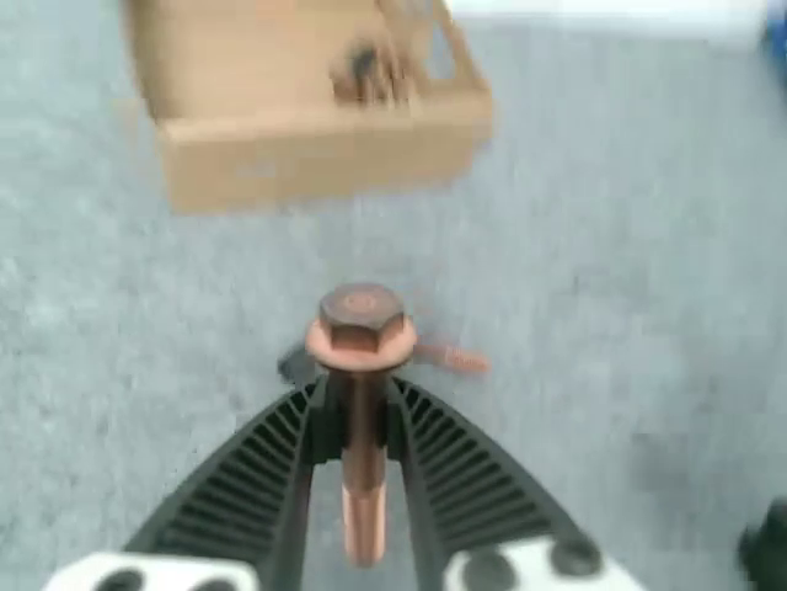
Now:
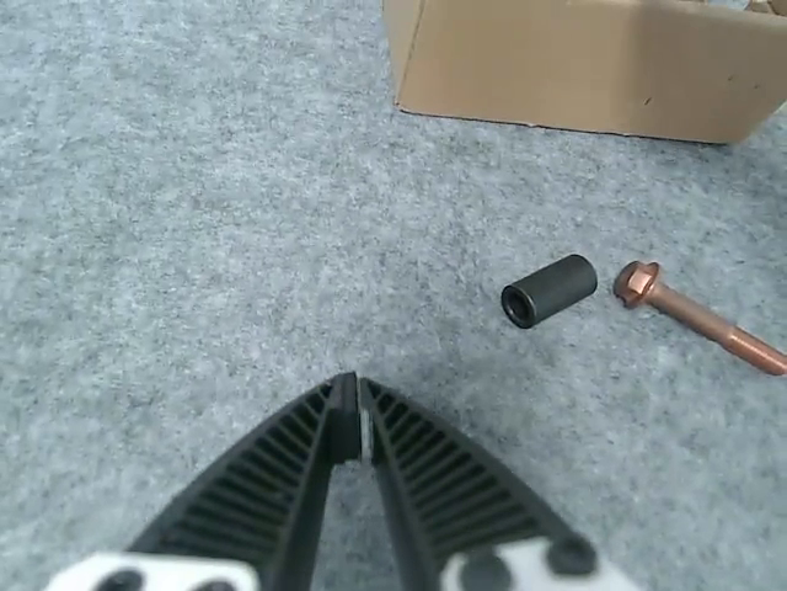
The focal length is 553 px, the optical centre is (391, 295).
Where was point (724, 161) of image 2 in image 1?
[449, 199]
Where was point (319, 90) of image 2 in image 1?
[103, 213]
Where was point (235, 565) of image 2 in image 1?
on the gripper
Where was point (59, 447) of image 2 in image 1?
out of view
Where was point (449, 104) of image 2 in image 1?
[217, 203]
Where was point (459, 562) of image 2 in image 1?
on the gripper
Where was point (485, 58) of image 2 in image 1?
[231, 173]
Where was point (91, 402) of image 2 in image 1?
out of view
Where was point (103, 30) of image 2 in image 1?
out of view
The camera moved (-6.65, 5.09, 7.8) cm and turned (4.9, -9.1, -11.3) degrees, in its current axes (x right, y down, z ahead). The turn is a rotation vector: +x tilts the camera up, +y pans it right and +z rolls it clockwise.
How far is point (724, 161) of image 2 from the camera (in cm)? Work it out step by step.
Same point in image 1: (449, 199)
Lens distortion: small
Without the rotation = (449, 199) rotated by (-4.9, 9.1, 11.3) degrees = (552, 267)
Parallax in x = 552 - 724 = -172 px
Pixels from centre = 552 - 391 = 161 px
Depth = (focal length * move right - pixels from centre * move ahead) / parallax = (553 * (-6.65) - 161 * 7.8) / (-172) = (-3677.45 - 1255.8) / (-172) = -4933.25 / (-172) = 28.7 cm
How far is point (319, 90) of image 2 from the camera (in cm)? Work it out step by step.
Same point in image 1: (103, 213)
Lens distortion: small
Without the rotation = (103, 213) rotated by (-4.9, 9.1, 11.3) degrees = (224, 222)
Parallax in y = 222 - 90 = 132 px
Pixels from centre = 222 - 295 = -73 px
Depth = (focal length * move down - pixels from centre * move ahead) / parallax = (553 * 5.09 - (-73) * 7.8) / 132 = (2814.77 - (-569.4)) / 132 = 3384.17 / 132 = 25.6 cm
